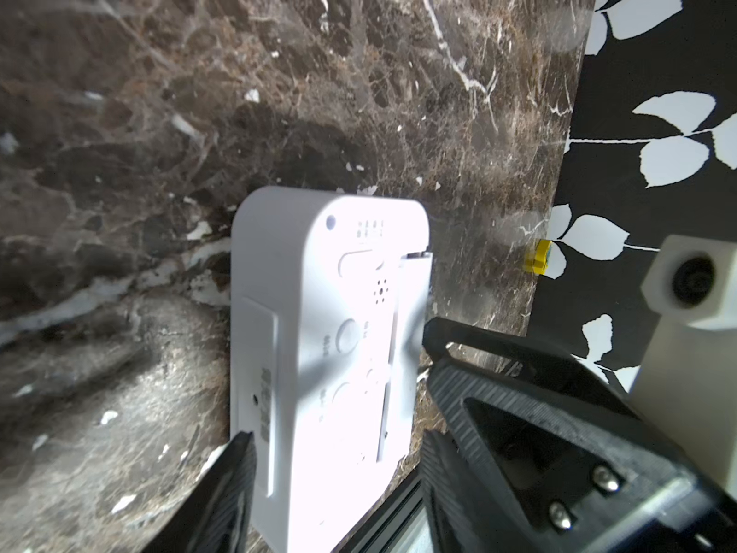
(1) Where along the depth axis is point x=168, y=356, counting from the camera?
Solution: Estimated at 4.1 inches.
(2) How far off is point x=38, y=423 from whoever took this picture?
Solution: About 3.1 inches.
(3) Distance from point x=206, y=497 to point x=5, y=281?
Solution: Roughly 2.8 inches in a straight line.
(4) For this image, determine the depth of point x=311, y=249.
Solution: 3.5 inches or so.
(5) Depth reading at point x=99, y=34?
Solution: I'd estimate 2.9 inches.
